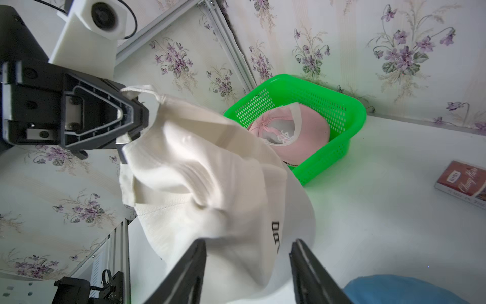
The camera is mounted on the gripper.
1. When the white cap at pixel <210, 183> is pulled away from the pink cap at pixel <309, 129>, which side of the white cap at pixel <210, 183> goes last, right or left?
Right
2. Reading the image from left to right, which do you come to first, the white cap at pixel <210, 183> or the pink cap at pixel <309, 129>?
The white cap
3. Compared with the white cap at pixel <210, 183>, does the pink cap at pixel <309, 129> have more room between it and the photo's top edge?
No
